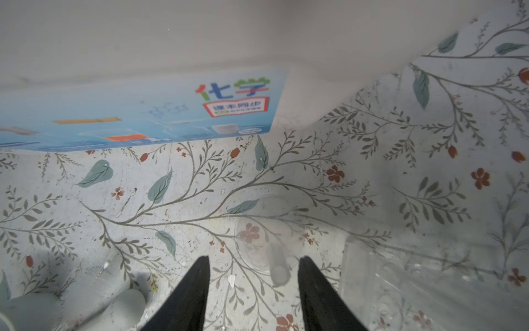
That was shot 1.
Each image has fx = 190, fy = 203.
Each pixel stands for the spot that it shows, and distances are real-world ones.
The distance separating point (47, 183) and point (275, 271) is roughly 21.9 cm.
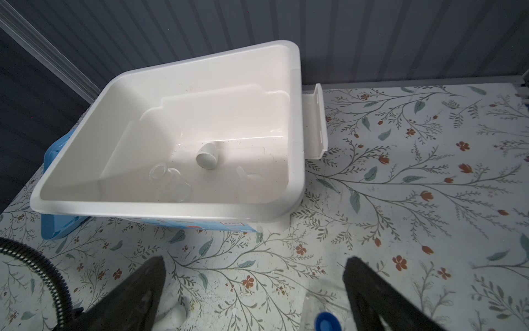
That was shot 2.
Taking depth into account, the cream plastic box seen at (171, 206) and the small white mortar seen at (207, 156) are 24.5 cm apart.
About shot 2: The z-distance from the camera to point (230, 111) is 35.4 cm.
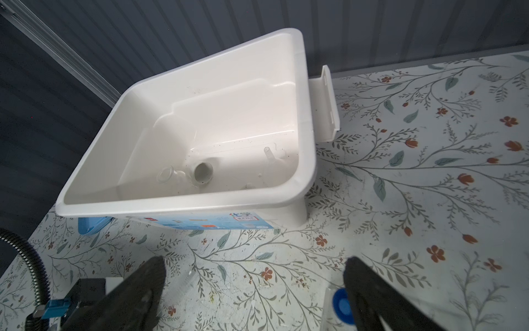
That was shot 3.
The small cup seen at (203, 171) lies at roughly 37.8 cm from the camera.
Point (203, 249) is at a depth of 32.4 cm.
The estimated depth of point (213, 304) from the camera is 27.5 cm.
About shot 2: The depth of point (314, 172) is 33.7 cm.
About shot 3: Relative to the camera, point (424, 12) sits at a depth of 32.4 cm.
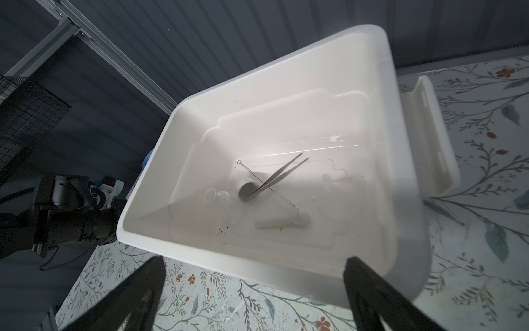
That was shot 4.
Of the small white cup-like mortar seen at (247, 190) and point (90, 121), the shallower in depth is the small white cup-like mortar seen at (247, 190).
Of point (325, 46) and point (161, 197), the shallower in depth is point (325, 46).
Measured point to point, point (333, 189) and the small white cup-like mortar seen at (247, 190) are 15.1 cm apart.
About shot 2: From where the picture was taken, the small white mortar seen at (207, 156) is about 40.8 cm away.
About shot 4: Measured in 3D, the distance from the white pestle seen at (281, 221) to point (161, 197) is 20.2 cm.
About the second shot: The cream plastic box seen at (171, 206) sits 16.9 cm from the camera.
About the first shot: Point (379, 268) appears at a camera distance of 15.6 cm.
